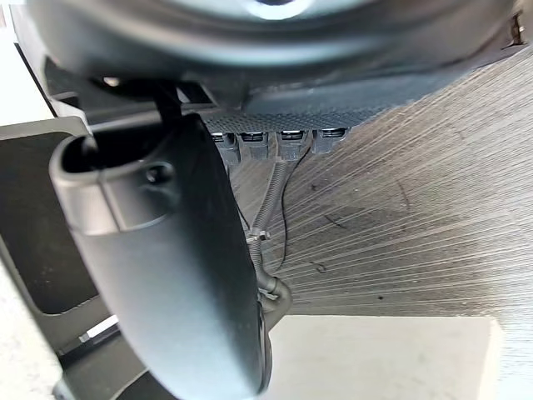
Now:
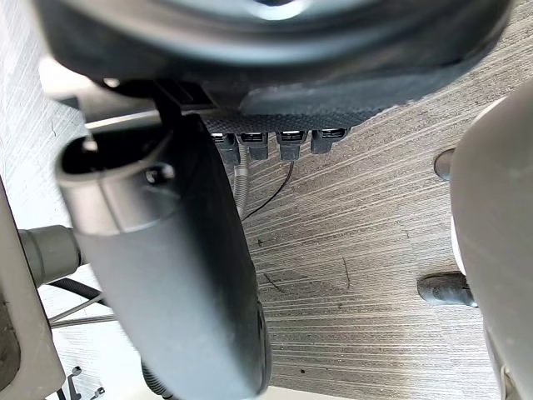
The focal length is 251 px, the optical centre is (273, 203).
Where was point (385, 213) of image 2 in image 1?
[432, 120]
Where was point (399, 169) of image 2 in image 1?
hidden
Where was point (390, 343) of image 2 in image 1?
[464, 255]
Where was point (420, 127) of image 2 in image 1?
hidden
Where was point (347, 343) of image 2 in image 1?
[419, 263]
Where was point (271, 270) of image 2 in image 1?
[330, 210]
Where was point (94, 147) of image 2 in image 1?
on the gripper
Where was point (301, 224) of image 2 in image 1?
[348, 158]
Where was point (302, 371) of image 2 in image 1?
[380, 297]
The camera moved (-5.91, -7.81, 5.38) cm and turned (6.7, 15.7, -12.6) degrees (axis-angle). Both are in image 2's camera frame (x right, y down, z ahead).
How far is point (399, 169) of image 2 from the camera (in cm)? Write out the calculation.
Same point in image 1: hidden, so can't triangulate
Depth by eye ≈ 59.0 cm
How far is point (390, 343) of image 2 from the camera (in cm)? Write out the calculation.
Same point in image 1: (464, 255)
Lens distortion: small
Without the rotation = (464, 255) rotated by (-6.7, -15.7, 12.6) degrees = (361, 306)
Disparity in y = 306 − 343 = -37 px
Pixels from centre = 306 − 203 = 103 px
Depth = (focal length × move down − pixels from centre × move ahead) / disparity = (251 × (-7.81) − 103 × 5.38) / (-37) = (-1960.31 − 554.14) / (-37) = -2514.45 / (-37) = 68.0 cm
